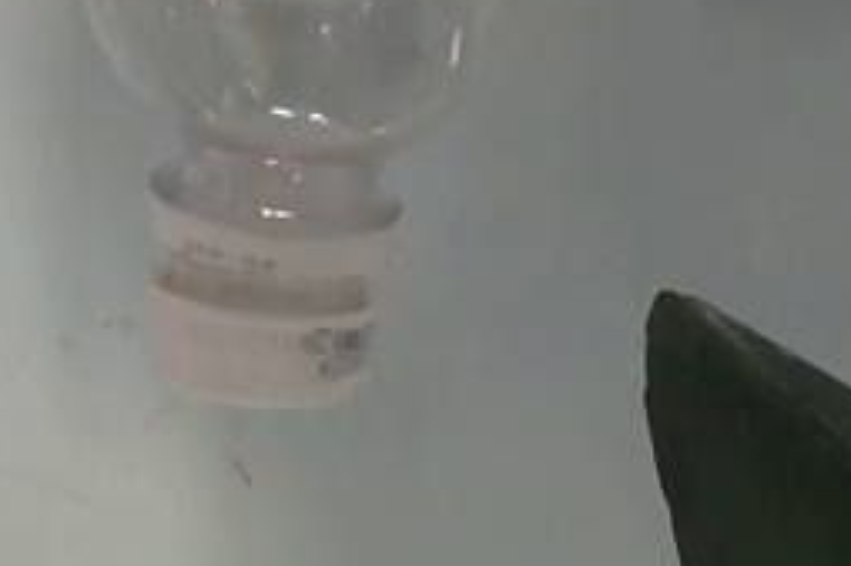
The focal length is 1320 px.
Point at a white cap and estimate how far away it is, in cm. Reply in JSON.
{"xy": [256, 316], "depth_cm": 15.8}
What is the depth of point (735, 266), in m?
0.178
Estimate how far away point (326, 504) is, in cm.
21.2
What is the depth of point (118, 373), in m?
0.224
